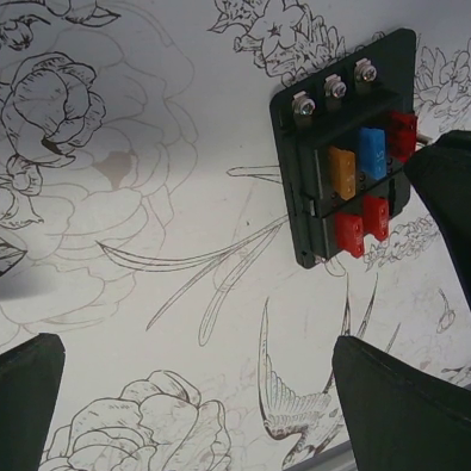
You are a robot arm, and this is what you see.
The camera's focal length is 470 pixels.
The fuse box @ (346,119) sits on which side of the fingers, left or right?
right
What's the straight-line gap from fingertip to the blue fuse @ (372,154)?
about 10.2 centimeters
Is the target, the yellow fuse @ (340,160), left or right of where the fingers are?
right
Distance of the thin red fuse @ (348,225) from the gripper fingertips?
about 9.2 centimeters
would 12 centimeters of forward travel leave the gripper short of the yellow fuse @ (340,160)
Reply YES or NO.
NO
The fuse box @ (346,119): how far in front of the fingers, along the direction the hand points?
about 7.8 centimeters
